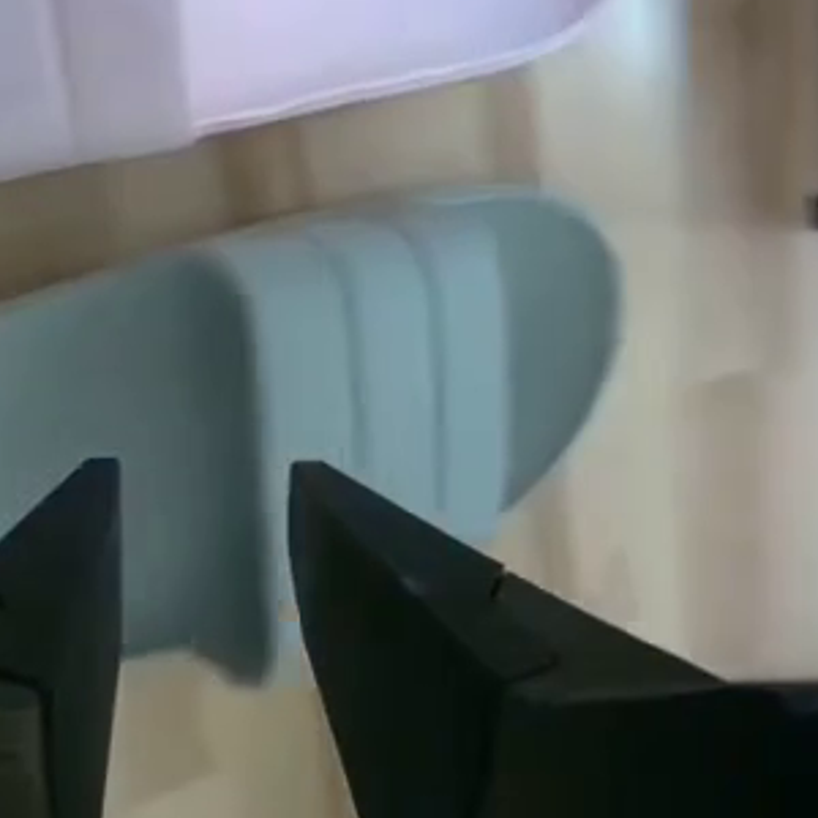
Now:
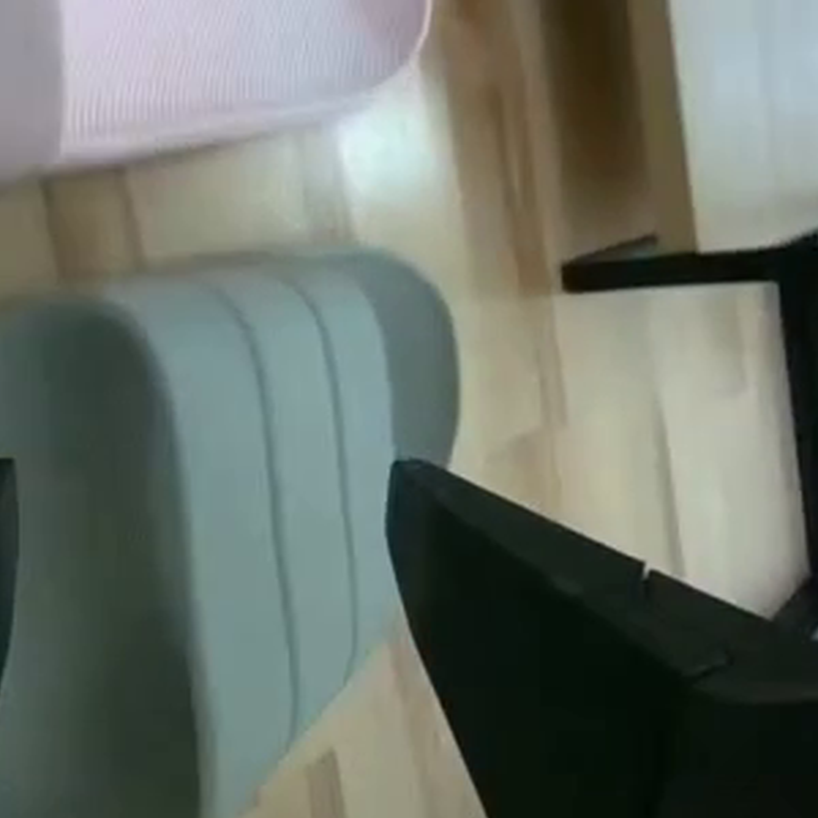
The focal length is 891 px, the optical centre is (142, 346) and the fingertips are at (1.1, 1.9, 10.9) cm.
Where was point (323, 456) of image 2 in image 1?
[416, 406]
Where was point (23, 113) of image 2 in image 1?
[160, 110]
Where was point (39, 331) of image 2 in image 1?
[170, 278]
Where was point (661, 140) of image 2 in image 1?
out of view
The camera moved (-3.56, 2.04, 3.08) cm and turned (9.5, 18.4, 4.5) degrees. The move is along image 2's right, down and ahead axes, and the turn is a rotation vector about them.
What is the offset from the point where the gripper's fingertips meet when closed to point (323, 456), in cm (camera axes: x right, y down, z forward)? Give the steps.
Match in image 1: (416, 406)
Lens distortion: small
Corrected for the turn = (416, 406) rotated by (-9.5, -18.4, -4.5) degrees = (134, 542)
Shift in x = 134 - 323 = -189 px
Pixels from centre = 134 - 142 = -8 px
Depth = (focal length · move right - pixels from centre · move ahead) / shift = (891 · (-3.56) - (-8) · 3.08) / (-189) = (-3171.96 - (-24.64)) / (-189) = -3147.32 / (-189) = 16.7 cm
Right of the camera = (x - centre x) · depth / focal length = (323 - 142) · 16.7 / 891 = 3.4 cm
Down from the camera = (y - centre y) · depth / focal length = (456 - 346) · 16.7 / 891 = 2.1 cm
From the fingertips = (right, down, depth) - fingertips = (3.4, 2.1, 16.7) - (1.1, 1.9, 10.9) = (2.3, 0.2, 5.8) cm
Would the fingertips close on that exact spot? no
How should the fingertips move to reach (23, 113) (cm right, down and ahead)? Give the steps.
Match in image 1: (160, 110)
Lens distortion: small
Corrected for the turn = (160, 110) rotated by (-9.5, -18.4, -4.5) degrees = (-145, 267)
Shift in x = -145 - 23 = -168 px
Pixels from centre = -145 - 142 = -287 px
Depth = (focal length · move right - pixels from centre · move ahead) / shift = (891 · (-3.56) - (-287) · 3.08) / (-168) = (-3171.96 - (-883.96)) / (-168) = -2288 / (-168) = 13.6 cm
Right of the camera = (x - centre x) · depth / focal length = (23 - 142) · 13.6 / 891 = -1.8 cm
Down from the camera = (y - centre y) · depth / focal length = (113 - 346) · 13.6 / 891 = -3.6 cm
From the fingertips = (right, down, depth) - fingertips = (-1.8, -3.6, 13.6) - (1.1, 1.9, 10.9) = (-2.9, -5.5, 2.7) cm
Would the fingertips close on that exact spot? no
